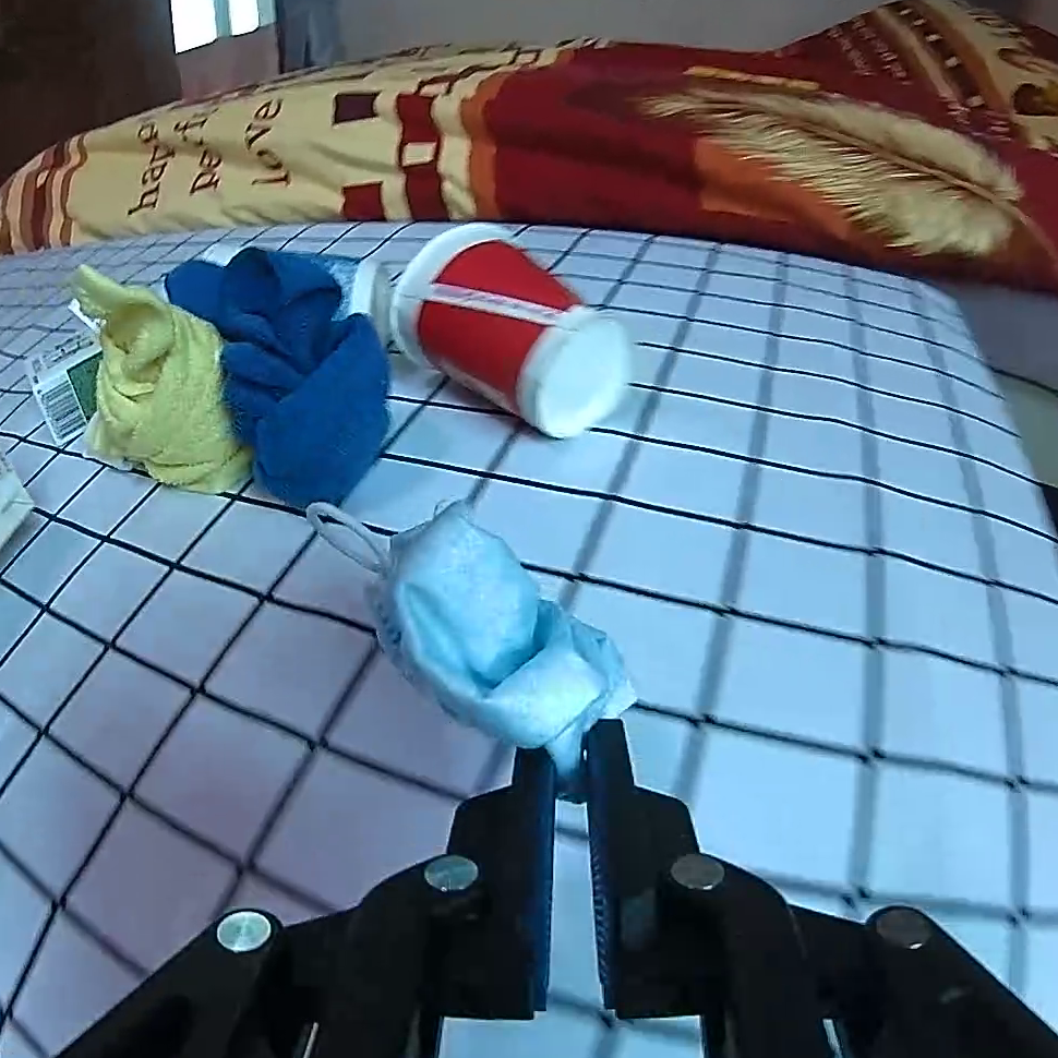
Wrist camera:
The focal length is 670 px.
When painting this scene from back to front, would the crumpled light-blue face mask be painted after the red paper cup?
yes
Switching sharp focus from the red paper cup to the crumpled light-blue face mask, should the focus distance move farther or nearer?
nearer
